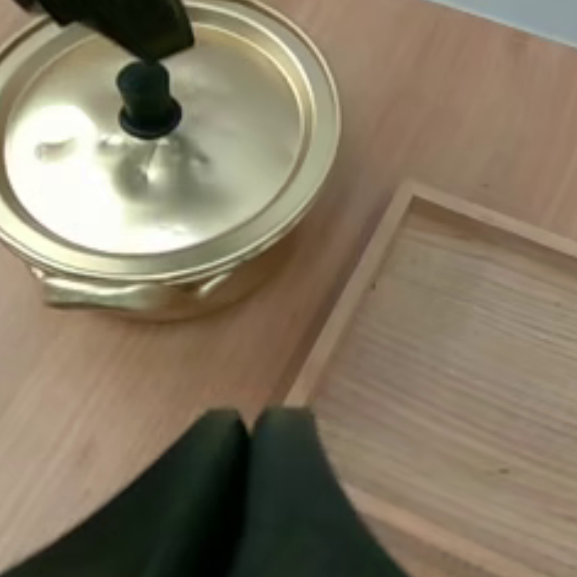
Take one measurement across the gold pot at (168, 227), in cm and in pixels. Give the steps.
Actual span ≈ 16.5 cm
Opposite edges: (17, 252), (300, 32)
Apparent span = √((300 − 17)² + (252 − 32)²) = 358 px
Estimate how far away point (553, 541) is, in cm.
39.1
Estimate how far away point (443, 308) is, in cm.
45.2
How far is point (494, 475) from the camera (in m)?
0.406
